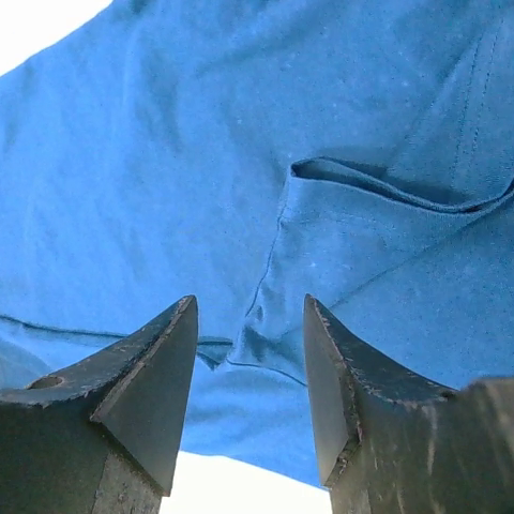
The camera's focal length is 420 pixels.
right of the claw: the blue cloth at (x=387, y=160)? Write 1 for yes and 0 for no. 1
In the approach direction, what's the distance between the fingertips and the blue cloth at (x=387, y=160)? Measure in cm. Something like 6.9 cm.
